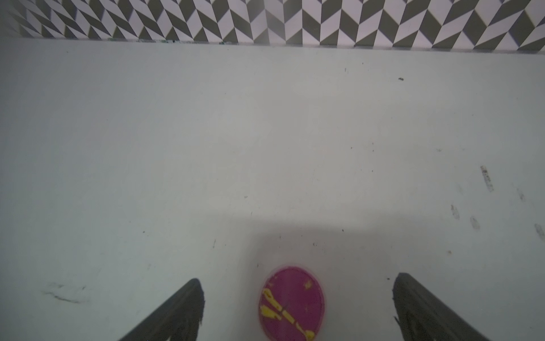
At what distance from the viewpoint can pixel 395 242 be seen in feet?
0.44

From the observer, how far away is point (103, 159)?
0.18 metres

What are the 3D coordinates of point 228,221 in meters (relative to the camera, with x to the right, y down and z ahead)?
(-0.045, 0.031, 0.147)

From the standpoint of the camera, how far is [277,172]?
0.17 m

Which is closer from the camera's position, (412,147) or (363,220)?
(363,220)

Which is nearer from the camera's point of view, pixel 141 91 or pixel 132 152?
pixel 132 152

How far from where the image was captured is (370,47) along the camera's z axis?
263 mm

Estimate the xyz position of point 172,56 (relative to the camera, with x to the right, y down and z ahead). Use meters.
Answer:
(-0.169, -0.166, 0.278)

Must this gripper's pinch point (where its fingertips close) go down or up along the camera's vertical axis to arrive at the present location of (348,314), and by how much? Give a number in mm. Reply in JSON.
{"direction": "down", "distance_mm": 26}

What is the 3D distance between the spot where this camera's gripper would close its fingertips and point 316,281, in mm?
28

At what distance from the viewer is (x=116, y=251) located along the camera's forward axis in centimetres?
13.9

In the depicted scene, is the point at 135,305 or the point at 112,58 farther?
the point at 112,58

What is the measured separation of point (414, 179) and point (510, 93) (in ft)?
0.59

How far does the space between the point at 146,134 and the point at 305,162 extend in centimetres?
16.9

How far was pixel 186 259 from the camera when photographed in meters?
0.13

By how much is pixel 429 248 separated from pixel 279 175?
0.12 meters

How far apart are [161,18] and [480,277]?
44.1cm

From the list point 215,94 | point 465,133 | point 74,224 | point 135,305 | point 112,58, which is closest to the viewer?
point 135,305

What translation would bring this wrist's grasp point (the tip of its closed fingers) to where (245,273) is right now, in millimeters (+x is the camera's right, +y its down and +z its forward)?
(-29, 10, 33)

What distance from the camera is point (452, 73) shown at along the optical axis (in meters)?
0.24

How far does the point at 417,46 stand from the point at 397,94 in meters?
0.10

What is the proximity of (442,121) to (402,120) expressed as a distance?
0.129 feet

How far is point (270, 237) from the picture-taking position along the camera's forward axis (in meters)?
0.14

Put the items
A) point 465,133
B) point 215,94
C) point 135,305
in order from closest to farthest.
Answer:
1. point 135,305
2. point 465,133
3. point 215,94

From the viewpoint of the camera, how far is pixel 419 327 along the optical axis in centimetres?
7.3

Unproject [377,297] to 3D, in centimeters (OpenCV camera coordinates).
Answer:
(5.6, 6.9, 11.9)

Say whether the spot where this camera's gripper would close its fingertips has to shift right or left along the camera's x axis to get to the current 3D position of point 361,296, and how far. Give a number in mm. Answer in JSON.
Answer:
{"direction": "right", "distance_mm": 46}
